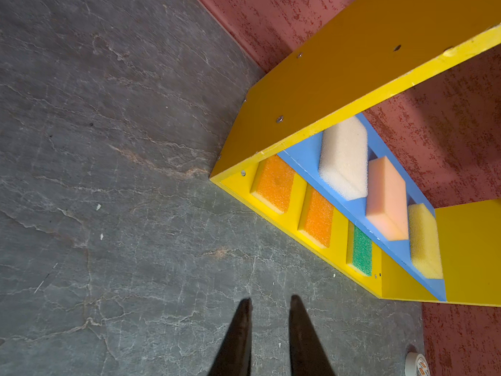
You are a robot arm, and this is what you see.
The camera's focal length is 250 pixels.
Estimate depth: the orange sponge seen at [272, 186].
A: 182 mm
B: 399 mm
-> B
Estimate how far the orange sponge seen at [272, 186] sits to the left or right of the gripper tips. In mm, please.
-> 6 mm to the right
